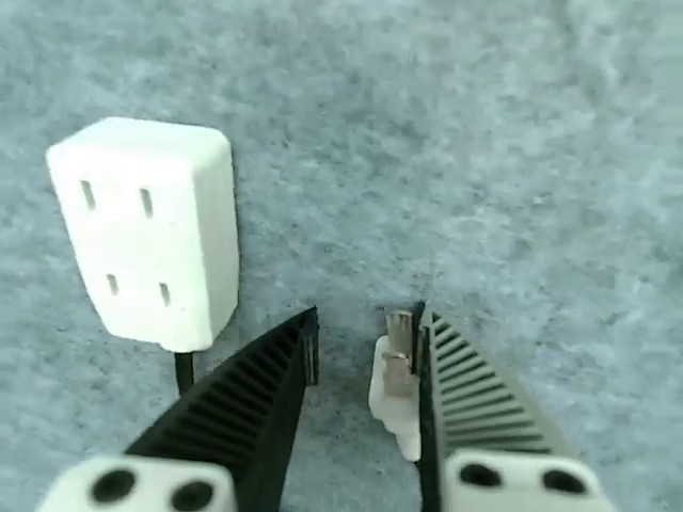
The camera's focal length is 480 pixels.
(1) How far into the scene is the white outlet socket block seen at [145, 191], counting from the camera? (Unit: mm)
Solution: Somewhere near 91 millimetres.
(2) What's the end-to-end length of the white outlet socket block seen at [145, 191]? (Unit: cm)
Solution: That's around 5.0 centimetres.
